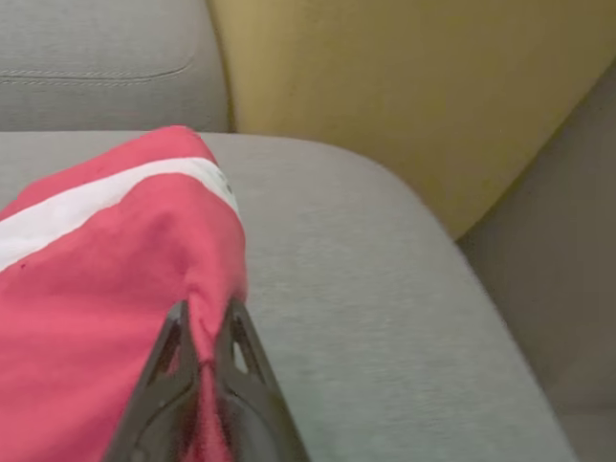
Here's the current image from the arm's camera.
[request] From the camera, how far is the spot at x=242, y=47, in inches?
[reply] 17.8 inches or so.
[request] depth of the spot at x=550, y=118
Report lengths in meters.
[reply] 0.481 meters, roughly.
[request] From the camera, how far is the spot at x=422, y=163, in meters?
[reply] 0.479 meters or so.
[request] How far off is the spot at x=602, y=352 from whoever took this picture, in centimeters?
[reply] That's 52.6 centimeters.
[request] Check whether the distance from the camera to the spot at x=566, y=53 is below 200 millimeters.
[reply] no
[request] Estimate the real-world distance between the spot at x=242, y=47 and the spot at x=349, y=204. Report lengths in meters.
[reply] That's roughly 0.223 meters.
